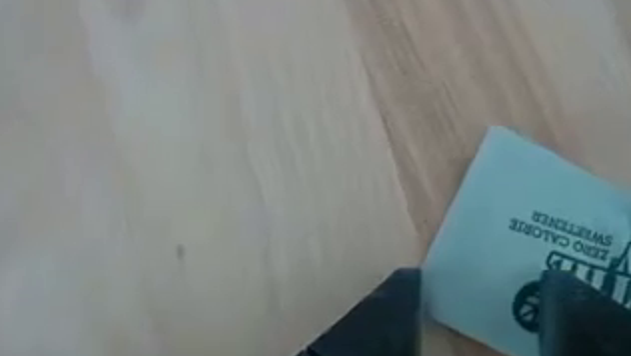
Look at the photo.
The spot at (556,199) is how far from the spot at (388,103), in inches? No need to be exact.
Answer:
about 1 inch
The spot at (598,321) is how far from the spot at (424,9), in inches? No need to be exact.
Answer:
about 2 inches
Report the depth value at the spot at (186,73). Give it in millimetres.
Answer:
about 102 millimetres
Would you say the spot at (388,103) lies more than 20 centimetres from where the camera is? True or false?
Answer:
false
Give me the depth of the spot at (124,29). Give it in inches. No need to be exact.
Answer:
about 4 inches
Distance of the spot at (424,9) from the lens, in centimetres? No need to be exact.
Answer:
about 10 centimetres
